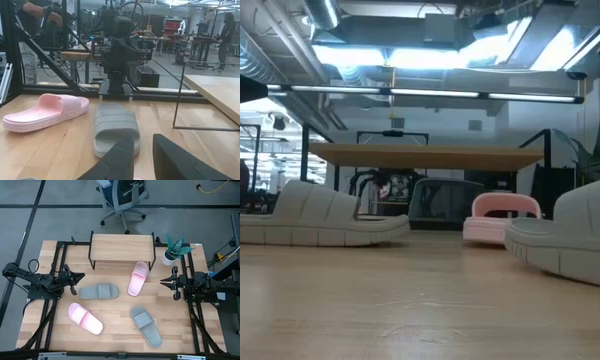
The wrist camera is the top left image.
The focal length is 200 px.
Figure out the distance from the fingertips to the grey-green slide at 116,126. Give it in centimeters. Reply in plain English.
The gap from the gripper tips to the grey-green slide at 116,126 is around 32.1 cm.
